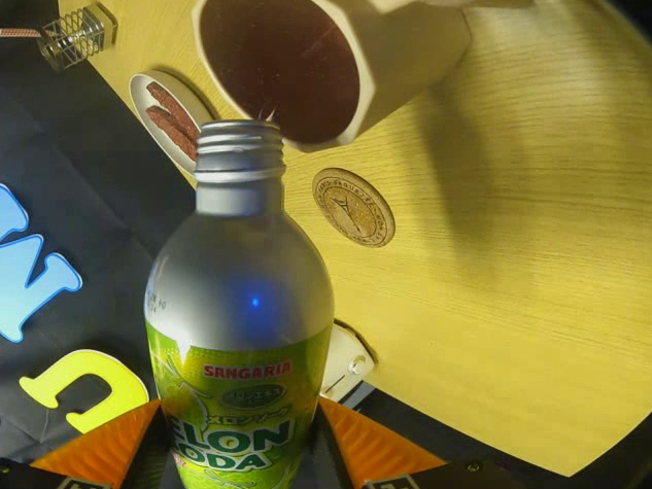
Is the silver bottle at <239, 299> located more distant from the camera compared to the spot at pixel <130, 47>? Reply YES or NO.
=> NO
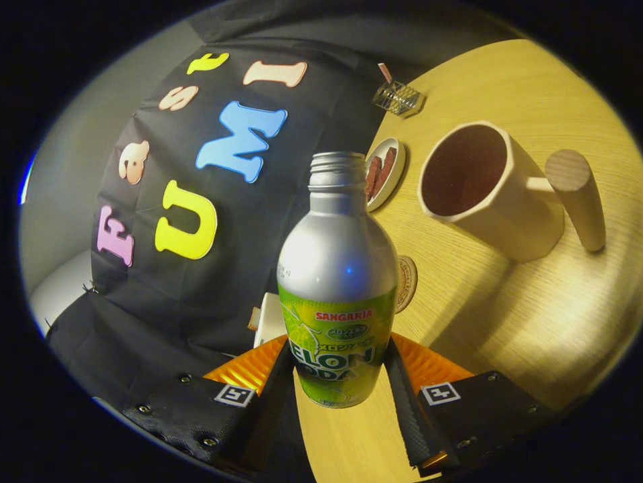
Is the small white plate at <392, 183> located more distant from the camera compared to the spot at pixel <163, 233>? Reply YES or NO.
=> NO
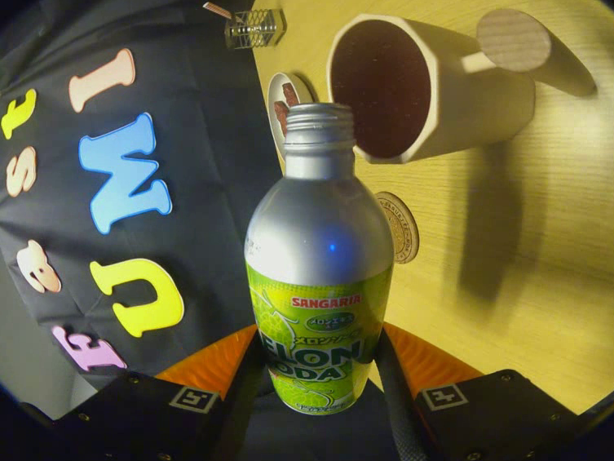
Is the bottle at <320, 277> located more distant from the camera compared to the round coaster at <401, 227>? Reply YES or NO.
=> NO
